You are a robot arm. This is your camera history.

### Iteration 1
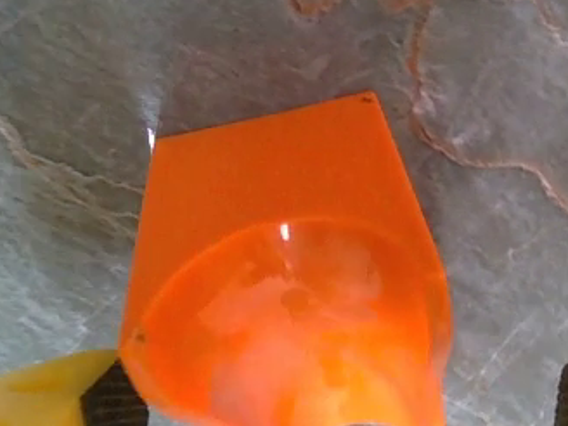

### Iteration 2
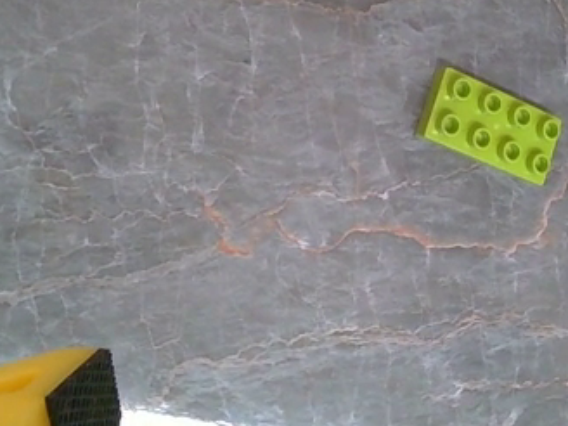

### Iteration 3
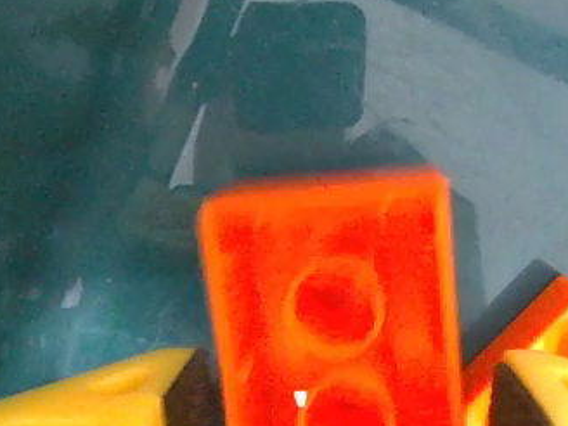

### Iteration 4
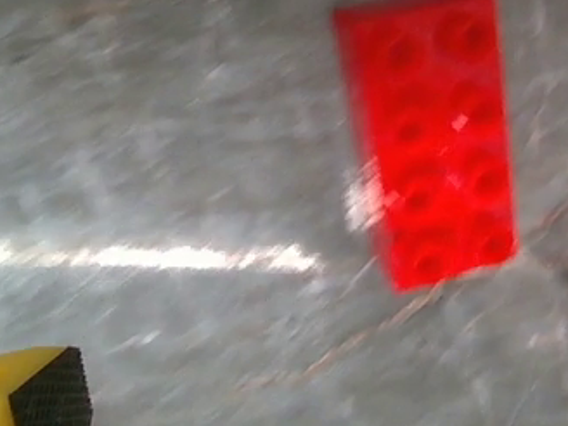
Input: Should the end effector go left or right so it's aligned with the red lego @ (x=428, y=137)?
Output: Right.
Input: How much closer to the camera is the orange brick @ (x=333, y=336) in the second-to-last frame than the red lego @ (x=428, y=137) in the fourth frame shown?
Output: 5.8 cm.
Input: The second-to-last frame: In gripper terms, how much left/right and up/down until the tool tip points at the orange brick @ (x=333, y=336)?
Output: Left by 0.2 cm, then up by 1.0 cm.
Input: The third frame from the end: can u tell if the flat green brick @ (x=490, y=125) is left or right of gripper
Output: Right.
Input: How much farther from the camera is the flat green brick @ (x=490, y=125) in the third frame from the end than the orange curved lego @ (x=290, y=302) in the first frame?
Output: 21.0 cm.
